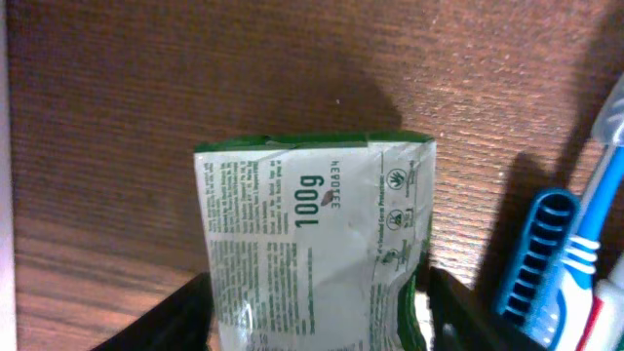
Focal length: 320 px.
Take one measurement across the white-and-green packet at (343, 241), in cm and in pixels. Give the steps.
Physical size ≈ 5.1 cm
Opposite edges: (205, 241), (427, 241)
Size in pixels = 427 - 205 = 222 px
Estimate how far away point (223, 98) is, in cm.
9.4
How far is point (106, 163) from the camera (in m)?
0.10
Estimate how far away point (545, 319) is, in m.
0.09
